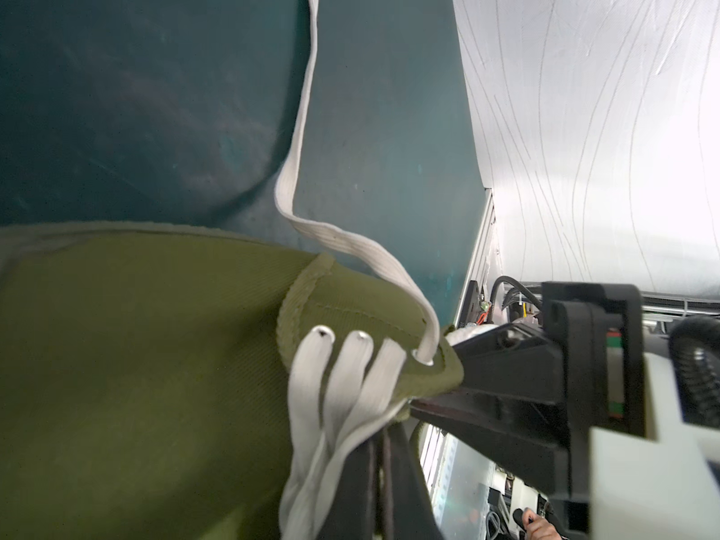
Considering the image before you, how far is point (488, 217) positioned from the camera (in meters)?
0.556

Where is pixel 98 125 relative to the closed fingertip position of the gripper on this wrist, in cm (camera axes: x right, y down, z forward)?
(-8.6, -9.0, 0.0)

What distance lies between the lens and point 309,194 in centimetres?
17.3

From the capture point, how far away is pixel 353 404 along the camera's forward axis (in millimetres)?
85

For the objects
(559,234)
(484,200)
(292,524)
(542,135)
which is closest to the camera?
(292,524)

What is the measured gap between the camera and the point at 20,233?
0.278 ft

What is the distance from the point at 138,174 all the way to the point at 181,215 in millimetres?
18

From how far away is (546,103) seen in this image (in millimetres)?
430

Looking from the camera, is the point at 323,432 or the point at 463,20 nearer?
the point at 323,432

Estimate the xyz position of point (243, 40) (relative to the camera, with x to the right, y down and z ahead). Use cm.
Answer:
(-5.1, -9.4, 13.3)

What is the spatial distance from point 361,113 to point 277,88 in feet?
0.245

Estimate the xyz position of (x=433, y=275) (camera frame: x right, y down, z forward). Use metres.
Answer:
(0.084, 0.006, 0.340)

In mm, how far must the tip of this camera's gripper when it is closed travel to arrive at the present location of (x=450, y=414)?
69

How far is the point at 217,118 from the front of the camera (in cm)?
12.6

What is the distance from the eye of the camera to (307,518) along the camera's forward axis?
0.077m

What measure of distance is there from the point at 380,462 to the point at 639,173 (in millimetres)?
613

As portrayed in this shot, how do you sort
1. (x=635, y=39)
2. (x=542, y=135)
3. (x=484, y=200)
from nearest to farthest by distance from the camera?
(x=635, y=39) < (x=542, y=135) < (x=484, y=200)

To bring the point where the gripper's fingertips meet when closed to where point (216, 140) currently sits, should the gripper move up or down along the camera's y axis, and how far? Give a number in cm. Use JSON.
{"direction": "up", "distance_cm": 9.8}

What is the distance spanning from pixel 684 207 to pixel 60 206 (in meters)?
0.734

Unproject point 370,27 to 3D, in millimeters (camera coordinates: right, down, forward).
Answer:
(8, -162, 212)

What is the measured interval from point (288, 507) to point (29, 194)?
10.5 centimetres

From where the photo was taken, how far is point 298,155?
16.4 cm

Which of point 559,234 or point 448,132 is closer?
point 448,132

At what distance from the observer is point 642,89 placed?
37.7cm

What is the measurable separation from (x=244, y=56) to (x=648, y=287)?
0.829 meters

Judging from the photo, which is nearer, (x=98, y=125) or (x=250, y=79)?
(x=98, y=125)

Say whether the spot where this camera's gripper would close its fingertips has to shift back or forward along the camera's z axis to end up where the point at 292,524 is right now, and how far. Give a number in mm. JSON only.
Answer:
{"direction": "back", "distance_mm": 18}
